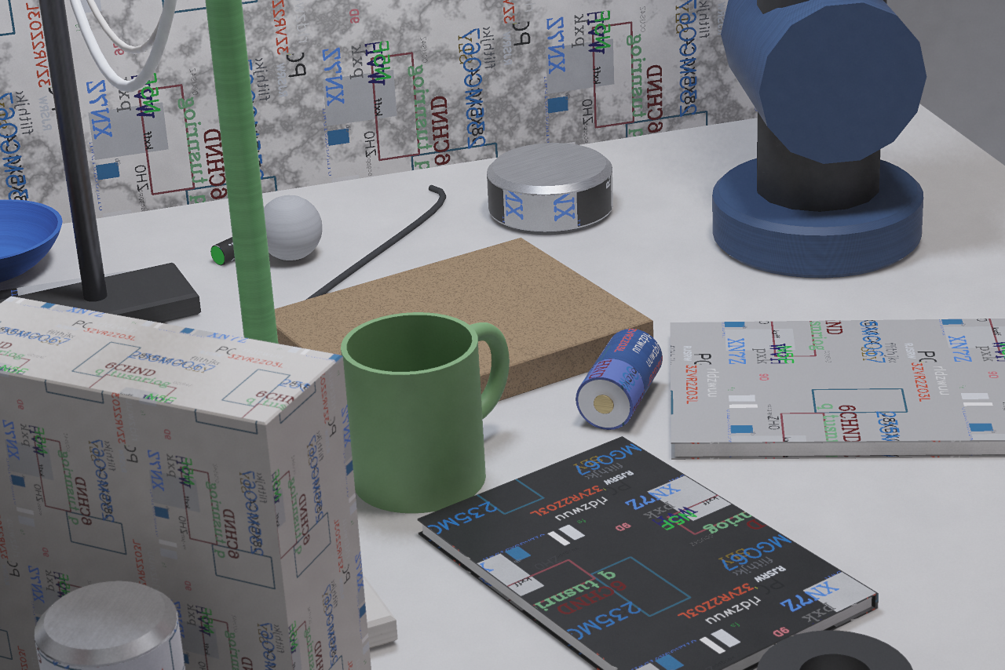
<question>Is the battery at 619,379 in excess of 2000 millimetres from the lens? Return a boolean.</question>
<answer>False</answer>
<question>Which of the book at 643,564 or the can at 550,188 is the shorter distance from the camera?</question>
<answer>The book.</answer>
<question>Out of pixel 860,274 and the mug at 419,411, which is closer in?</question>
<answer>The mug at 419,411.</answer>
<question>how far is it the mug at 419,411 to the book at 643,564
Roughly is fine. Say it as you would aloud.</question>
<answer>One hundred thirty-nine millimetres.</answer>
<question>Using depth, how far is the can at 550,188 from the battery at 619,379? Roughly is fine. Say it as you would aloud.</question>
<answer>Two hundred sixty-eight millimetres.</answer>
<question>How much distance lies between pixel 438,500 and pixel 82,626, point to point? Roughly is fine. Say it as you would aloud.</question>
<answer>Three hundred thirty-nine millimetres.</answer>
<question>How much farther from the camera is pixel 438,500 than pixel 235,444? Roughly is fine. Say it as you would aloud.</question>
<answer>Three hundred five millimetres.</answer>
